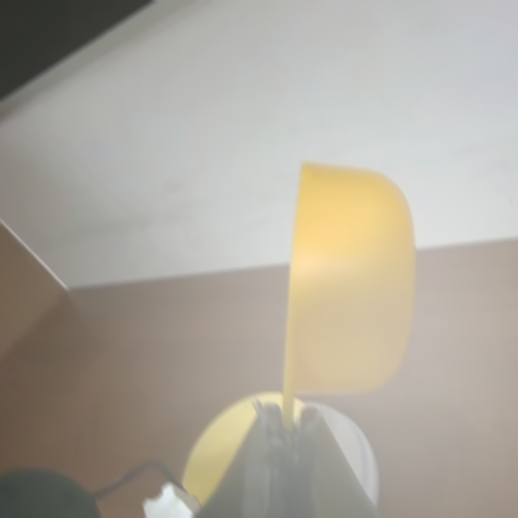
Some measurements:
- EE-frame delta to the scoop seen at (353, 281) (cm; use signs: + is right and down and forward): (1.1, -2.8, 1.1)
